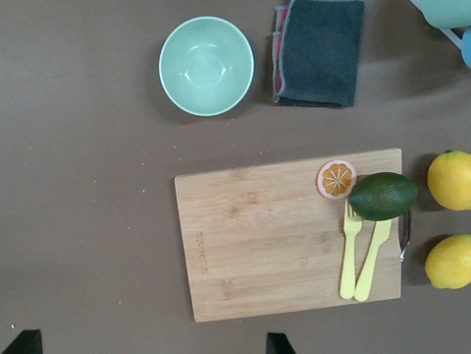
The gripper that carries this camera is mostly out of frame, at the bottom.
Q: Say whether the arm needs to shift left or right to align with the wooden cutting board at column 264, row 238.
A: right
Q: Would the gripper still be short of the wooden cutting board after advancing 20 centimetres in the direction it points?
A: Yes
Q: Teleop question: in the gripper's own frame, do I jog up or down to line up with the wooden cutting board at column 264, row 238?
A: Down
